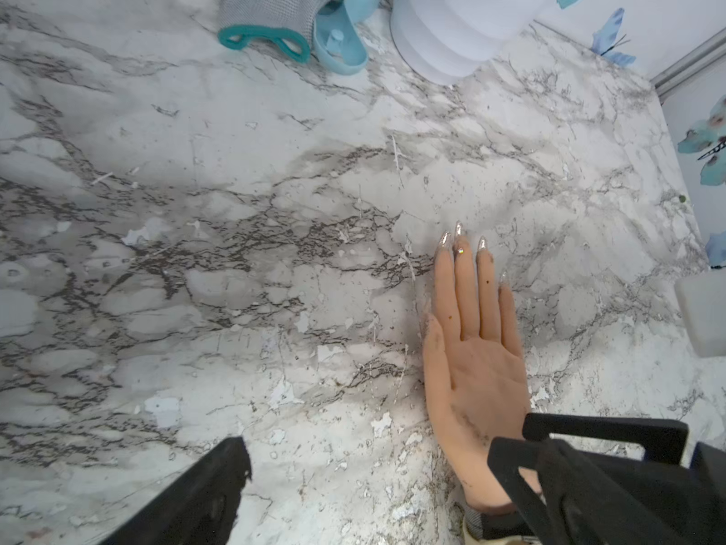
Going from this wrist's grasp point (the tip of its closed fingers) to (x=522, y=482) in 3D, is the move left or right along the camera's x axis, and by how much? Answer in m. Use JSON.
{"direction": "right", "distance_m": 0.056}

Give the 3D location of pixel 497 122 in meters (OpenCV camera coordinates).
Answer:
(0.146, -0.152, 0.321)

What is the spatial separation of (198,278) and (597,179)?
18.03 inches

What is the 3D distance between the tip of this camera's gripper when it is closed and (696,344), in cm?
11.7

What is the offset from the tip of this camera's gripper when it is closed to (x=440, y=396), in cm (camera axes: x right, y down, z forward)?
(3.9, 1.8, 8.6)

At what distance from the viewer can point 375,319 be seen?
0.222 meters

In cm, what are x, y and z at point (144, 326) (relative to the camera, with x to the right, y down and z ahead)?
(-11.6, 2.7, 17.5)

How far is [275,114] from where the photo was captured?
22.9cm

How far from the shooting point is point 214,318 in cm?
18.7

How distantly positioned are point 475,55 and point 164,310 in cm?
29.5

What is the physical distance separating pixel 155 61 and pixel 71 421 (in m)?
0.198

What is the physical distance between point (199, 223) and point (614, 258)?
441 mm

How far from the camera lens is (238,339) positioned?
18.9 centimetres

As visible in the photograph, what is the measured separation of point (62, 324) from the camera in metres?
0.164

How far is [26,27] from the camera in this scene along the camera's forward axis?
188 mm

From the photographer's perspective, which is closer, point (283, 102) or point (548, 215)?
point (283, 102)

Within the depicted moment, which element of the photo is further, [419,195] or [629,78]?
[629,78]

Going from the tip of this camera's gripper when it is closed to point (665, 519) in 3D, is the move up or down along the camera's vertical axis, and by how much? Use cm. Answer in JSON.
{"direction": "down", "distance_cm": 3.0}

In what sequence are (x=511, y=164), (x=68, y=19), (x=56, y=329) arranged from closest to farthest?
(x=56, y=329) < (x=68, y=19) < (x=511, y=164)

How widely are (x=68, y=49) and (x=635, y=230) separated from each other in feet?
1.887

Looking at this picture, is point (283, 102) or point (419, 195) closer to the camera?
point (283, 102)

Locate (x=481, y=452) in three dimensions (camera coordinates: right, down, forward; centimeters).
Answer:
(6.7, 9.5, 16.6)

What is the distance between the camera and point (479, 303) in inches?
8.77

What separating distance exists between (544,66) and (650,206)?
24.9 centimetres

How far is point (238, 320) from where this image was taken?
0.191 metres

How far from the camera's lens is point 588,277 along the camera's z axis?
1.067 ft

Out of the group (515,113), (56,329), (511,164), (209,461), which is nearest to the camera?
(209,461)
